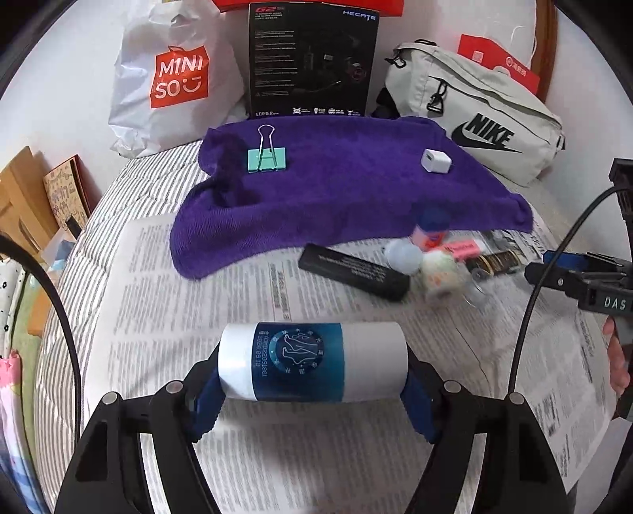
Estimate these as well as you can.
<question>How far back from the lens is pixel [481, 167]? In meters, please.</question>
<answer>0.249 m.</answer>
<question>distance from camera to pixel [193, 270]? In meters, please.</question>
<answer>0.162 m.</answer>
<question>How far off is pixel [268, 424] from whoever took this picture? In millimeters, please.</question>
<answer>111 mm.</answer>
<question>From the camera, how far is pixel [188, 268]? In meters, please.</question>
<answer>0.160 m.</answer>
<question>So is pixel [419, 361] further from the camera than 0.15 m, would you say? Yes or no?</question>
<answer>No.</answer>
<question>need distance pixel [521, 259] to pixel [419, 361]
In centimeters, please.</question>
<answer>22.6 cm.</answer>
